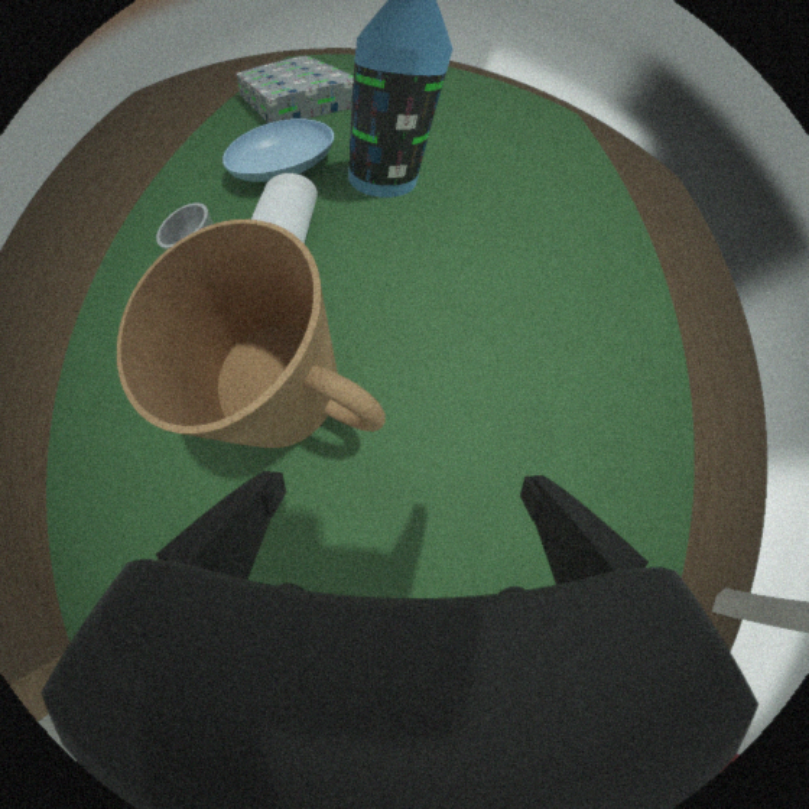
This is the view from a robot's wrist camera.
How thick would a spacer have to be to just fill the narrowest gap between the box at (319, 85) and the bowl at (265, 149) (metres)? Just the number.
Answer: 0.041
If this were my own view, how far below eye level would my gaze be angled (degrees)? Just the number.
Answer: 76
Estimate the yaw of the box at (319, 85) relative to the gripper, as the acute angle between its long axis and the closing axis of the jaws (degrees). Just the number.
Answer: 56
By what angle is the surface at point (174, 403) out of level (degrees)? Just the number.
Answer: 90
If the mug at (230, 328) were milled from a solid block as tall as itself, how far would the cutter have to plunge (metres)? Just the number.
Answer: 0.105
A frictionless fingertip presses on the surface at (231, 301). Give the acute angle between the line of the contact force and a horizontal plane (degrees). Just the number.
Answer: 0
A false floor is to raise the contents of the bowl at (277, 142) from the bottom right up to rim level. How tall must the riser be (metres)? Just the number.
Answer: 0.024
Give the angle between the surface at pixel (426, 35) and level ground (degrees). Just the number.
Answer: 63
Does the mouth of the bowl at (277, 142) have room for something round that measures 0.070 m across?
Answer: yes
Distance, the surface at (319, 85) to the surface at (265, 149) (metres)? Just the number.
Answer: 0.124
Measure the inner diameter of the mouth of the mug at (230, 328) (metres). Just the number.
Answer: 0.086
